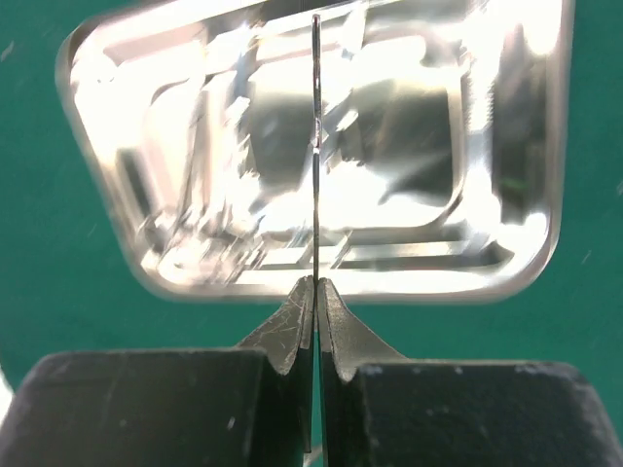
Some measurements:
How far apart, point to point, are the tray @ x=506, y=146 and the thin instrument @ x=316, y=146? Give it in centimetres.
Best guess: 8.8 centimetres.
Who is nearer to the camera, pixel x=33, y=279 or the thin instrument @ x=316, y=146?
The thin instrument @ x=316, y=146 is closer to the camera.
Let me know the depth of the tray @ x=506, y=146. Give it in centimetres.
16.7 centimetres.
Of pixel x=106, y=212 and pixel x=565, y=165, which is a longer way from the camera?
Pixel x=106, y=212 is the farther one.
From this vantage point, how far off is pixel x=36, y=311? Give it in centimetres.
Somewhere near 32.8 centimetres.
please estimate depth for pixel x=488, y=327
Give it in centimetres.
Close to 20.8 centimetres.
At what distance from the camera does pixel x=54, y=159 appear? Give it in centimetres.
24.9 centimetres.
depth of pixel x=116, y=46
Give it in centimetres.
Pixel x=116, y=46 sits about 20.3 centimetres away.
